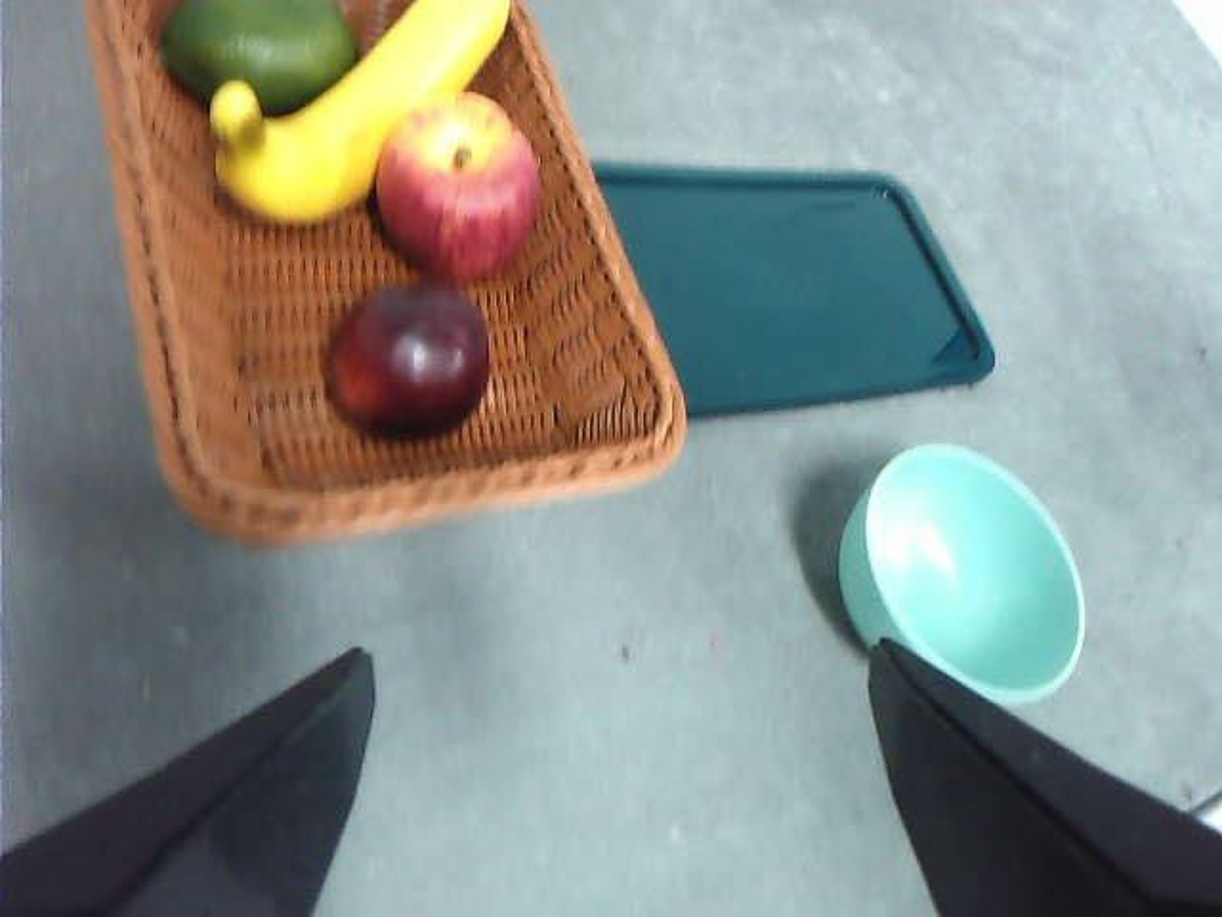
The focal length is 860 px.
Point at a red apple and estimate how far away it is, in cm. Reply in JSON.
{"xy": [459, 186], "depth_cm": 35.6}
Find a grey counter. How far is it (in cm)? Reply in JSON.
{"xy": [575, 726], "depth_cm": 35.1}
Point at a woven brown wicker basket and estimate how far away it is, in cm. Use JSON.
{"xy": [631, 432], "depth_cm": 36.4}
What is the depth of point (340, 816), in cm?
11.1
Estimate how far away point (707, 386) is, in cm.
45.4
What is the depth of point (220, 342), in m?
0.339
